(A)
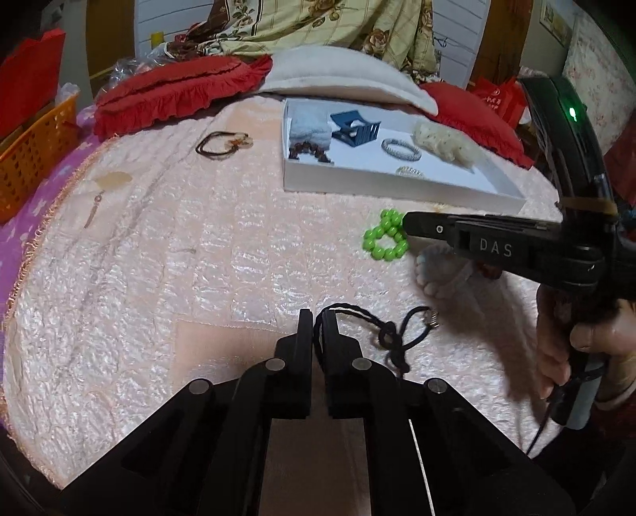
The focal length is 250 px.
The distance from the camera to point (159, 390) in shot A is 11 cm.
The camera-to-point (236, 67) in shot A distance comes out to 34 cm.
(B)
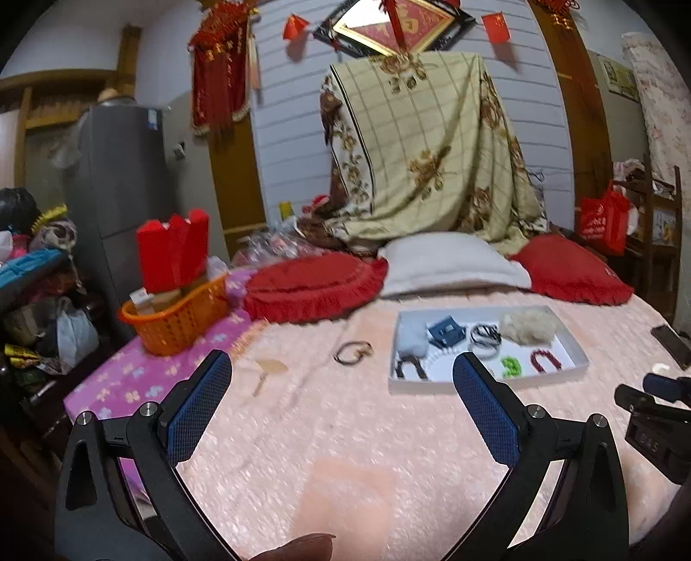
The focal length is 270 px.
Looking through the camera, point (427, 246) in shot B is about 68 cm away.
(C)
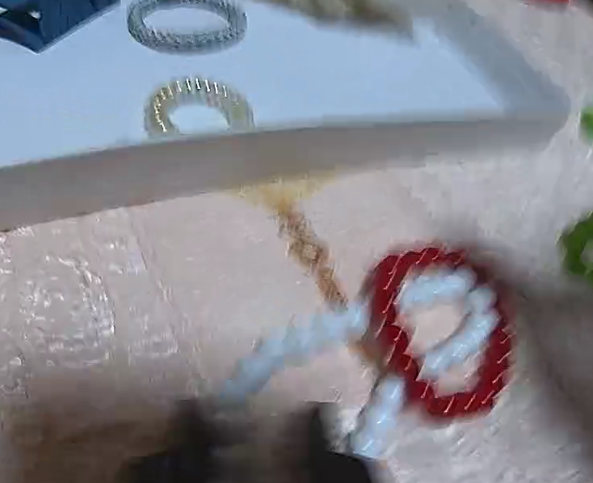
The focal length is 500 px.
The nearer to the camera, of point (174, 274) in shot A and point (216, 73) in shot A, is point (174, 274) in shot A.
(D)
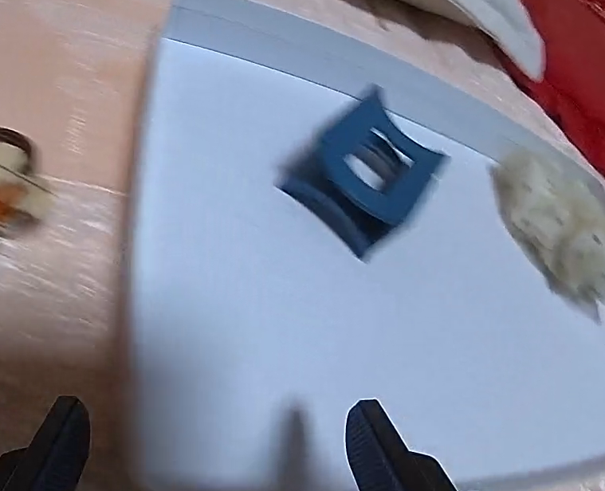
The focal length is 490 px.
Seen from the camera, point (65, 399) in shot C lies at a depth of 12 cm.
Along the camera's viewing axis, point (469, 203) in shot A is 25 cm out.
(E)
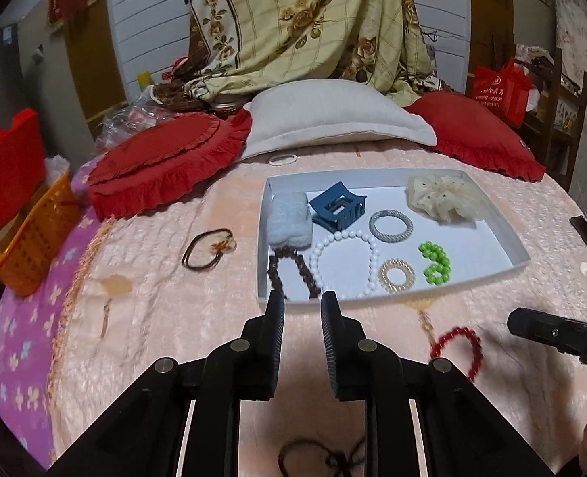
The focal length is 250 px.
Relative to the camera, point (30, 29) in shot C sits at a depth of 19 cm.
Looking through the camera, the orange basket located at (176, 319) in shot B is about 51 cm away.
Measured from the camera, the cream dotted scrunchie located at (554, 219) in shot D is 27 cm away.
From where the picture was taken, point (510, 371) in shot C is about 16 cm away.
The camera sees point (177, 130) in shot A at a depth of 30 cm.
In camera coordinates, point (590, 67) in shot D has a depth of 46 cm.
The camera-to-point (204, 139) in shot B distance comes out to 138 cm.
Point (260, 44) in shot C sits 24 cm from the camera.
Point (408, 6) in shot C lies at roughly 26 cm from the camera.
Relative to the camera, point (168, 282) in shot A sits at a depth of 15 cm.
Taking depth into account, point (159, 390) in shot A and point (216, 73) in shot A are 46 cm apart.
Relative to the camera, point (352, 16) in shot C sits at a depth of 26 cm.
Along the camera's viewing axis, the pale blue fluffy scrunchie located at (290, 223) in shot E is 28 cm out.
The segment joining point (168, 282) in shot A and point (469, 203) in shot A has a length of 31 cm.
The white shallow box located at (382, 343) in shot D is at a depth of 18 cm.
